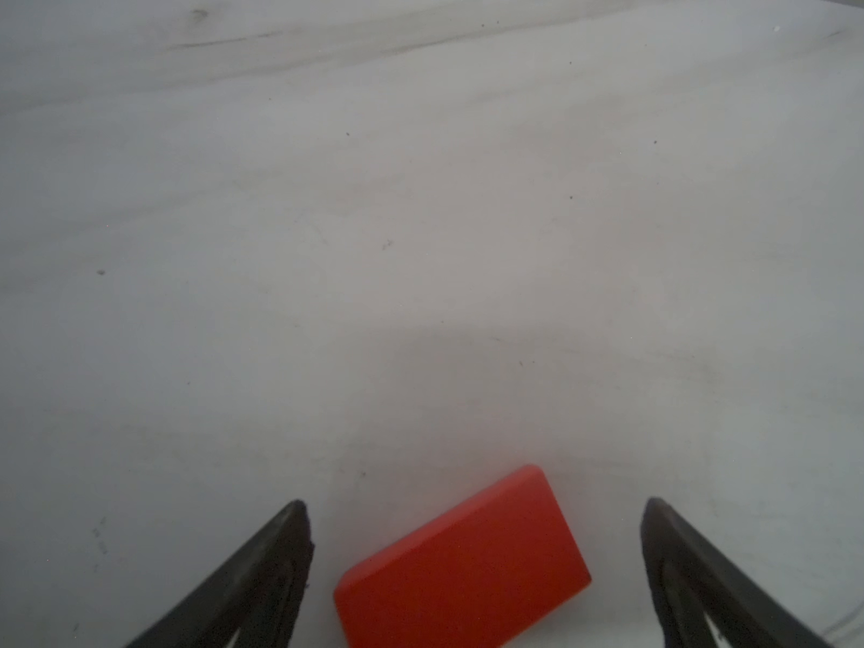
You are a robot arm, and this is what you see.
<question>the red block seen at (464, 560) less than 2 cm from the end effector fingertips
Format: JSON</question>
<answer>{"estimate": true}</answer>
